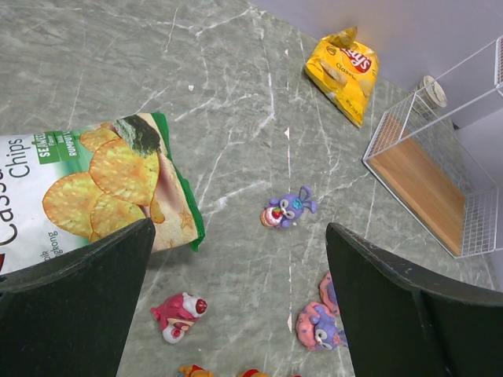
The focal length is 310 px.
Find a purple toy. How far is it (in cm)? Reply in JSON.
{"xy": [288, 210], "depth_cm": 41.6}
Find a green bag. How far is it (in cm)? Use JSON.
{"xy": [102, 184], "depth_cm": 26.2}
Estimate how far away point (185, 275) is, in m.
0.360
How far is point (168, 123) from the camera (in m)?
0.421
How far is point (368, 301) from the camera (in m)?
0.095
